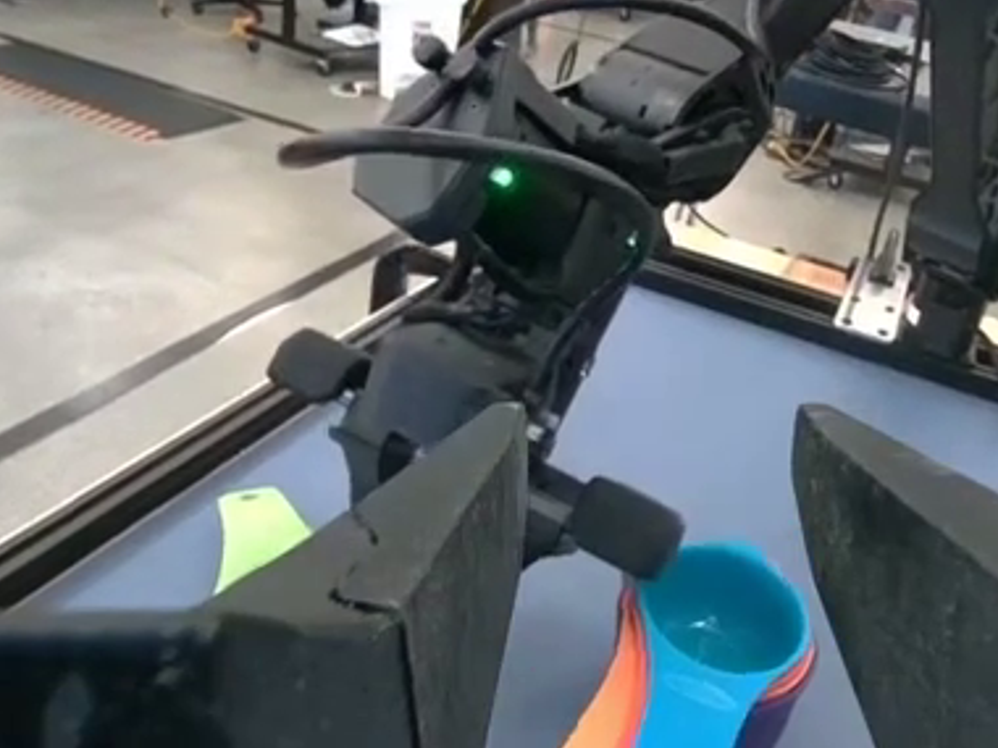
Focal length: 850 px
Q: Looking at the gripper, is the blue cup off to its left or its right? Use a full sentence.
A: Horizontally, the blue cup is offset from the gripper to the right.
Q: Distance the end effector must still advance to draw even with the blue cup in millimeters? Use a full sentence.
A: Projected onto the approach axis, the distance from the fingertips to the blue cup comes to 218 millimetres.
